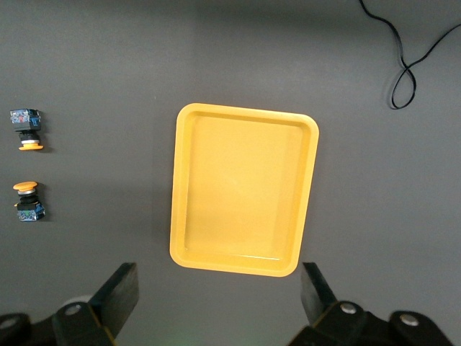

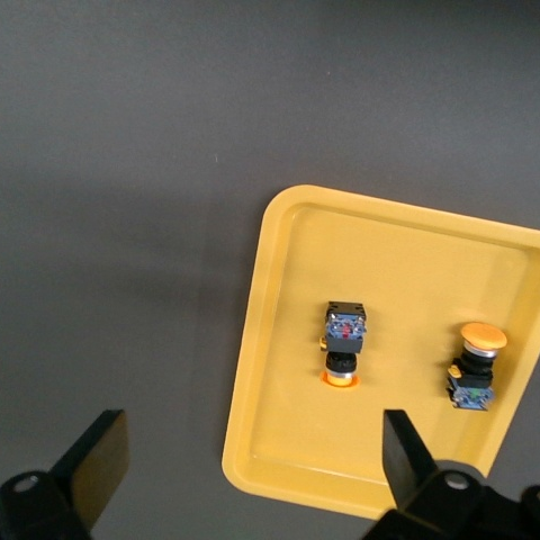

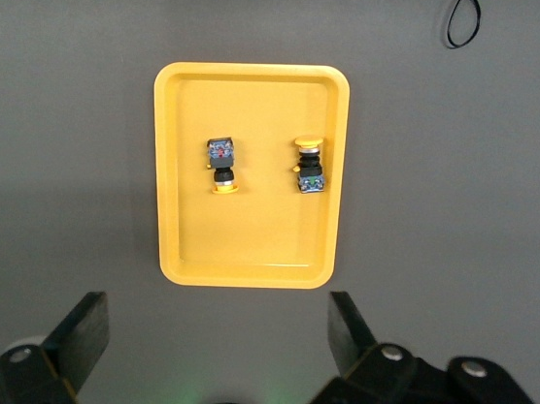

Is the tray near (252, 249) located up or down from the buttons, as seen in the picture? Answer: down
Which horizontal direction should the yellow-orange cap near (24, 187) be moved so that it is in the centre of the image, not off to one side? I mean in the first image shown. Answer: right
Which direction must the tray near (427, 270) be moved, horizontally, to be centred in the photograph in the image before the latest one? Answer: left
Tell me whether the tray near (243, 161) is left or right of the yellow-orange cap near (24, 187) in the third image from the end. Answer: right
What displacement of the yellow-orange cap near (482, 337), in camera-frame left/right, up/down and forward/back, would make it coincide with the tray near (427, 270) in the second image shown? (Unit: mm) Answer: left: 45, up: 59, forward: 13
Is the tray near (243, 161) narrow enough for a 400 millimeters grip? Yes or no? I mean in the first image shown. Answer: Yes.
